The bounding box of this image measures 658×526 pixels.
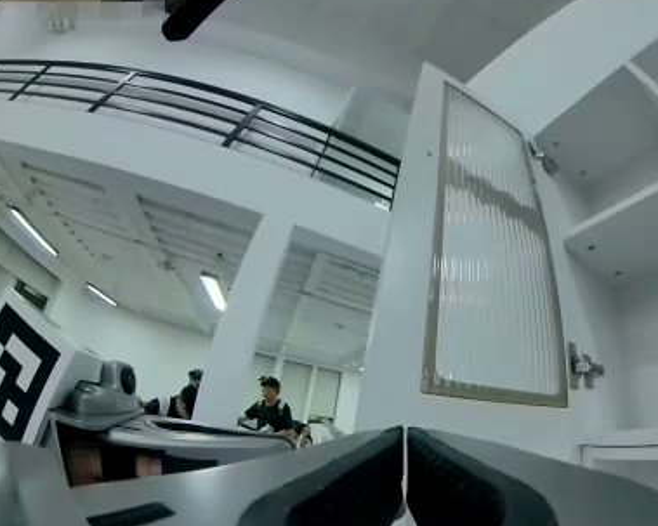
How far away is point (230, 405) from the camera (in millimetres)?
1265

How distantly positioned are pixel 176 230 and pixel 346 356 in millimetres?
3801

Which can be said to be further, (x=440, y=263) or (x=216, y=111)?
(x=216, y=111)

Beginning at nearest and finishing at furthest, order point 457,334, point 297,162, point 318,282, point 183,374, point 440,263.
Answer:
point 457,334
point 440,263
point 297,162
point 318,282
point 183,374

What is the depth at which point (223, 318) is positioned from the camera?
1445 mm

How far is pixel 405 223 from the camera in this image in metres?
0.24

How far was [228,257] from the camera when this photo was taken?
291.0 cm

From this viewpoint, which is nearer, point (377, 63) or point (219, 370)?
point (219, 370)

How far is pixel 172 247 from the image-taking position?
3.03 metres

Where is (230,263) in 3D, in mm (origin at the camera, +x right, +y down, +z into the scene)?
(-1100, -14, 3007)

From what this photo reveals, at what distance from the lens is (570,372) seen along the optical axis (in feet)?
0.68

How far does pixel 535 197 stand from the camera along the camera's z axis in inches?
13.67

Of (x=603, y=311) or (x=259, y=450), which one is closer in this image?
(x=259, y=450)

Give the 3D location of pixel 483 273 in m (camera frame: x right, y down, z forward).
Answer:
(0.158, 0.007, 0.240)

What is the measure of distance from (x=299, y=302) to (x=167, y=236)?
65.09 inches

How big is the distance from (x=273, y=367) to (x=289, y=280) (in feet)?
14.17

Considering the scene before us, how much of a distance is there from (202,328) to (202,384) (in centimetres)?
520.2

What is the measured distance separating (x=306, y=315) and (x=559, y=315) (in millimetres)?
3476

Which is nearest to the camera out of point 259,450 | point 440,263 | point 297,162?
point 259,450

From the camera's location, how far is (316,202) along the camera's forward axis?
188.6 centimetres

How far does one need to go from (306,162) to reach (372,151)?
68.6 centimetres

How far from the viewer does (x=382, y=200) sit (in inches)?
93.08

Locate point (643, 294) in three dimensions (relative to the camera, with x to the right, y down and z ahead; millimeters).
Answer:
(576, 34, 265)
